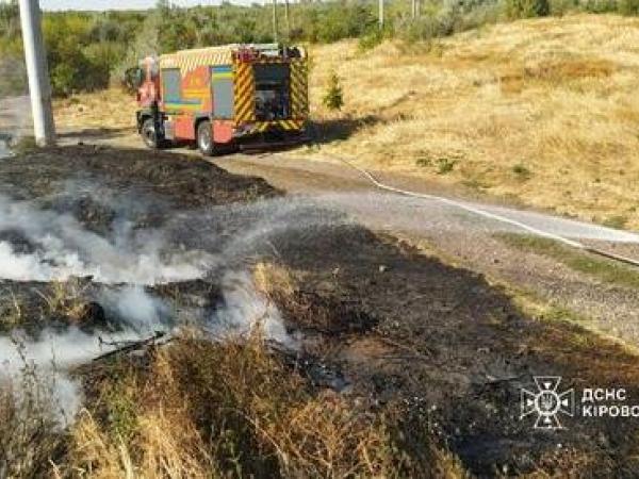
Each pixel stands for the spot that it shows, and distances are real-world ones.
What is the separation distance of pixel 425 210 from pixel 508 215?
4.23 ft

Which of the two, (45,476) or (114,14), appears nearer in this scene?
(45,476)

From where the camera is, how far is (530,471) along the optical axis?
512cm

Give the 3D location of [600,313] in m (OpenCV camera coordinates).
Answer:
(2.74, 0.72, 8.02)

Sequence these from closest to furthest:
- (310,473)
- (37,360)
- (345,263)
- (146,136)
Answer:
(310,473), (37,360), (345,263), (146,136)

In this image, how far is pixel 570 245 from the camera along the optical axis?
10.5 metres

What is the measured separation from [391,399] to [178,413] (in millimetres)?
1887

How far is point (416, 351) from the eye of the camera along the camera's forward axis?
7148 millimetres

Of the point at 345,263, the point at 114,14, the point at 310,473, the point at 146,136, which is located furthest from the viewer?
the point at 114,14

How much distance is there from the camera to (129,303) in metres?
7.95

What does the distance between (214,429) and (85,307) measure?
293 cm

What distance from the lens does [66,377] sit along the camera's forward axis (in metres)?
6.20

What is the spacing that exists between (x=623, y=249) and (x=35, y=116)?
16.3 meters

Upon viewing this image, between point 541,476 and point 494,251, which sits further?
point 494,251

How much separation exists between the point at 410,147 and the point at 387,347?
38.5 feet

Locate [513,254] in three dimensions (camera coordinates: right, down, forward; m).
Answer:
(2.42, 0.19, 10.25)

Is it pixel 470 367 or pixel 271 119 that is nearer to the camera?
pixel 470 367

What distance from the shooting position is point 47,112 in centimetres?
2156

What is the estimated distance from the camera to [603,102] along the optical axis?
19.7m

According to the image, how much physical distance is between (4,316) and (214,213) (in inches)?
233

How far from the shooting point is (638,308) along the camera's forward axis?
8.14 meters

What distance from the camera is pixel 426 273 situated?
9.71 m

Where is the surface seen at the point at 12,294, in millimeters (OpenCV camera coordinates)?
(-2921, 521, 7816)
